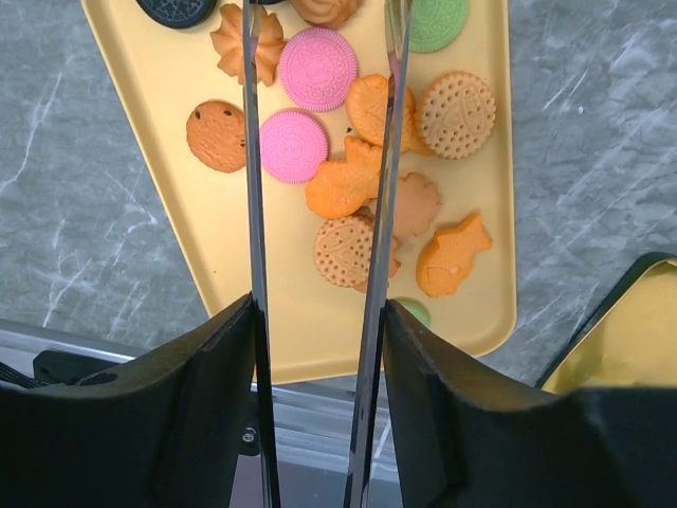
Horizontal move in the image needed to bring the yellow tray at (163,69) to the orange cookie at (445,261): right.
The answer for where the orange cookie is vertically in the image relative to the yellow tray at (163,69) is down.
